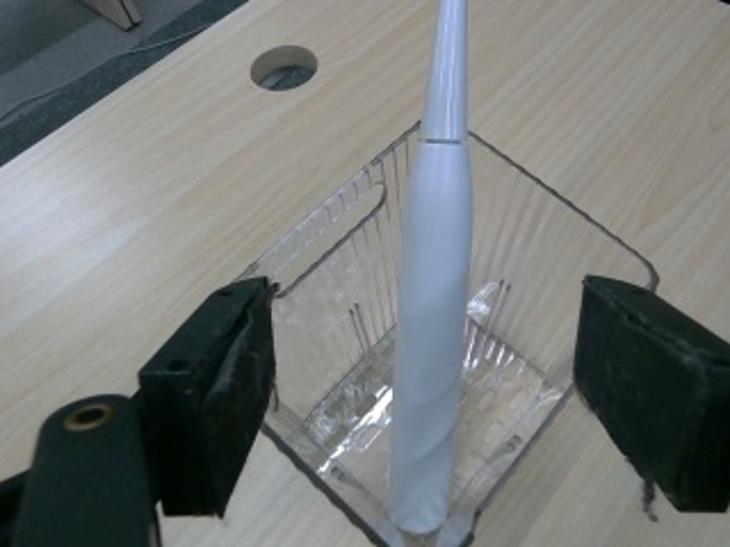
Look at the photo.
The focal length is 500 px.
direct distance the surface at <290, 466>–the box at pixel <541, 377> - 0.126 metres.
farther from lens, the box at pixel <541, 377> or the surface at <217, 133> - The surface at <217, 133>.
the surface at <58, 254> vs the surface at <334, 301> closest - The surface at <334, 301>.
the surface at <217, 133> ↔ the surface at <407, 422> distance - 0.248 metres.
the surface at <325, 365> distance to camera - 0.217 metres.
